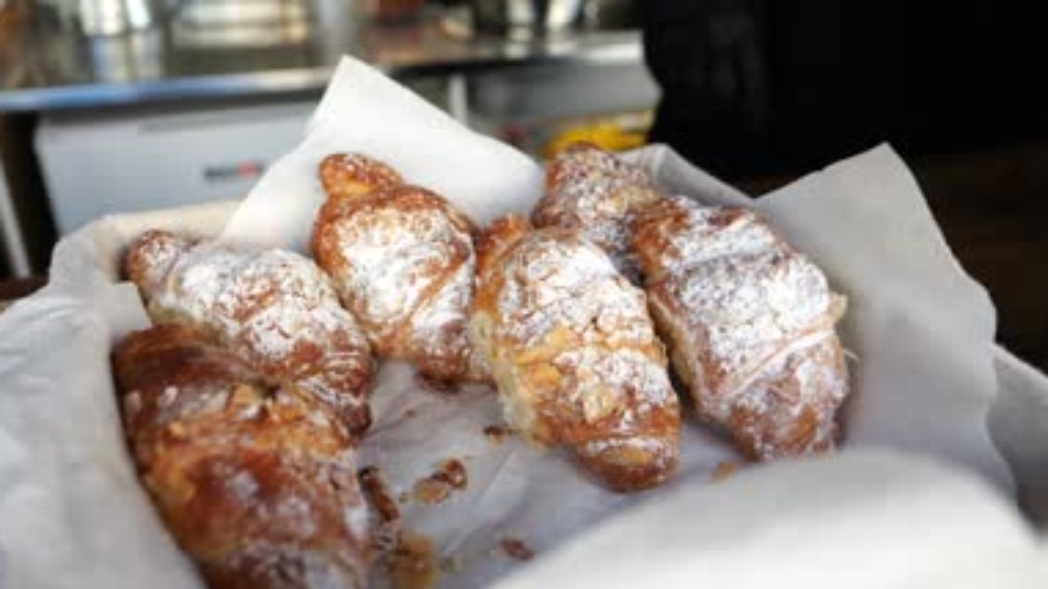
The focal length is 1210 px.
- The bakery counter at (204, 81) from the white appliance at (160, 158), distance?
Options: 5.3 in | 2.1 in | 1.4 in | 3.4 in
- 5.3 in
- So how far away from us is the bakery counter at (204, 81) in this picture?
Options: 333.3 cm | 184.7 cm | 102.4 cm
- 184.7 cm
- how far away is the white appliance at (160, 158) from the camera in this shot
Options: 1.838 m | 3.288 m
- 1.838 m
